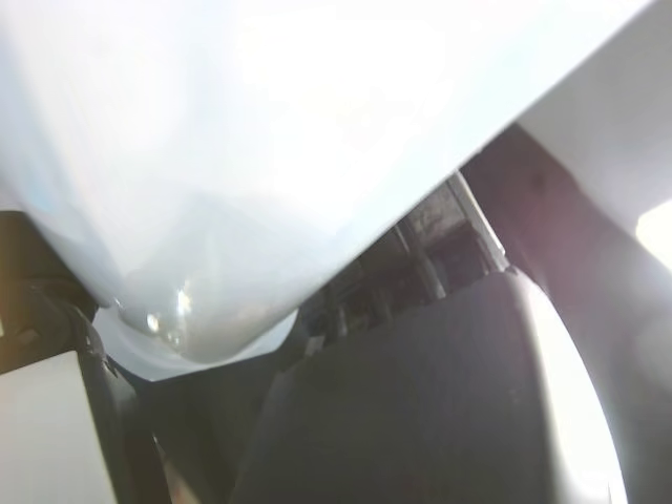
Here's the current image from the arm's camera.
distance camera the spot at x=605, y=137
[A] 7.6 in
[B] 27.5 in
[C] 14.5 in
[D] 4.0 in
C
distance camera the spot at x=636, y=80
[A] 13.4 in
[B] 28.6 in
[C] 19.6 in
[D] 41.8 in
A
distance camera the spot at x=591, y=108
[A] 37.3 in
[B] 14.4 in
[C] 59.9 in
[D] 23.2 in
B
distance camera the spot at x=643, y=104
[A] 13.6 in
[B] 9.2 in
A
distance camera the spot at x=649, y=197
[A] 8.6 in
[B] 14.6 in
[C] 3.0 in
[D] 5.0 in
B
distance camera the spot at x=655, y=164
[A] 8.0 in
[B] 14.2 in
B
